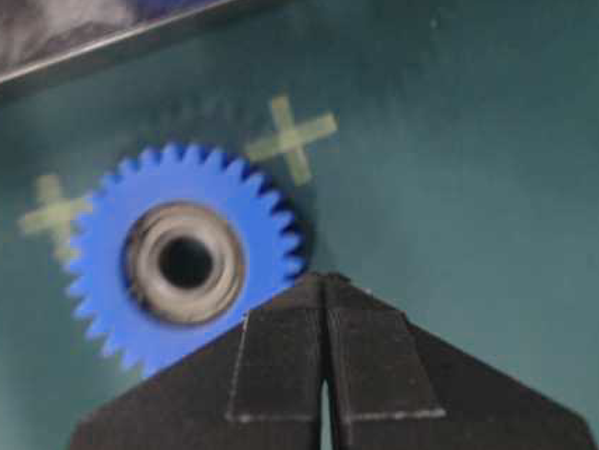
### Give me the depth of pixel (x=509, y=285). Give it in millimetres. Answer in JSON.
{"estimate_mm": 247}

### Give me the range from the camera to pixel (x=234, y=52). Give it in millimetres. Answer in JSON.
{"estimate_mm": 252}

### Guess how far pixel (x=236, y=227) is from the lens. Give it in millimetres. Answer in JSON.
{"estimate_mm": 236}

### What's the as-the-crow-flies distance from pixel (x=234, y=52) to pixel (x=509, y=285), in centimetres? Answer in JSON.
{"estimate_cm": 9.8}

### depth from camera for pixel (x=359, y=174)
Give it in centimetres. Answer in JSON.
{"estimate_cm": 25.0}

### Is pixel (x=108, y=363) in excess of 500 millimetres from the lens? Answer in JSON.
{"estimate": false}

